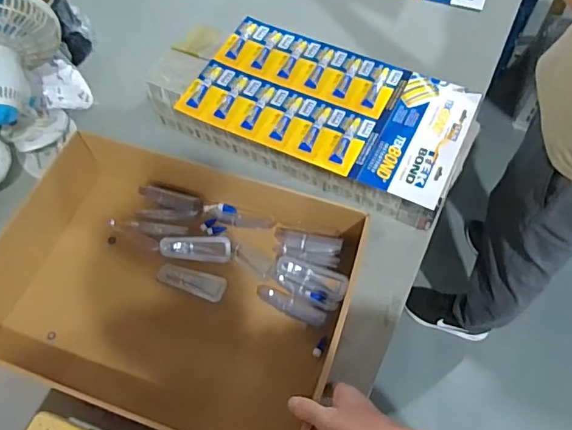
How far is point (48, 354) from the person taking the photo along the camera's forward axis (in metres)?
0.684

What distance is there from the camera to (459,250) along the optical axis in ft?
5.075

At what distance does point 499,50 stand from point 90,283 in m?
0.856

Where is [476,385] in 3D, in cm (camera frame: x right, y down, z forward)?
(55.7, 49.5, 139.0)

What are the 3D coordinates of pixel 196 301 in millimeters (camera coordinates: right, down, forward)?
(-134, 129, 727)

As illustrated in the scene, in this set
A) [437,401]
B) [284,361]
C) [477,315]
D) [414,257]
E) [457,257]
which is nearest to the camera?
[284,361]

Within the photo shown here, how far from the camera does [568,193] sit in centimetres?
73.9

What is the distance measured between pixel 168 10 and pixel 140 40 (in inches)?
3.76

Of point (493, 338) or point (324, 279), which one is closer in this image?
point (324, 279)

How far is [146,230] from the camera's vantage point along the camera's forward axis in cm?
77.1

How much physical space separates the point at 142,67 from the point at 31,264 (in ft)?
1.408

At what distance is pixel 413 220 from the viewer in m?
0.741

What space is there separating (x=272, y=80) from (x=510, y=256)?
59.9 centimetres

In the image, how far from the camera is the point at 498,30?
3.157ft

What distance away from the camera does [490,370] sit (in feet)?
4.589

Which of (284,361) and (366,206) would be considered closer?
(284,361)

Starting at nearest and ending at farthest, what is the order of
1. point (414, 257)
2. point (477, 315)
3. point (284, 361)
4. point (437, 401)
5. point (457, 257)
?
point (284, 361) < point (414, 257) < point (477, 315) < point (437, 401) < point (457, 257)

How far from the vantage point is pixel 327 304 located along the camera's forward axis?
693 millimetres

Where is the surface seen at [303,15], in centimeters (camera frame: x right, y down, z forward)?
(3.9, -42.6, 102.9)

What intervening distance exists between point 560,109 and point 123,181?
0.691 metres

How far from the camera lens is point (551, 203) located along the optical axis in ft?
2.489

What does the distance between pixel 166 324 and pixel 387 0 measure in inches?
31.87

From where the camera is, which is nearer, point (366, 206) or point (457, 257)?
point (366, 206)
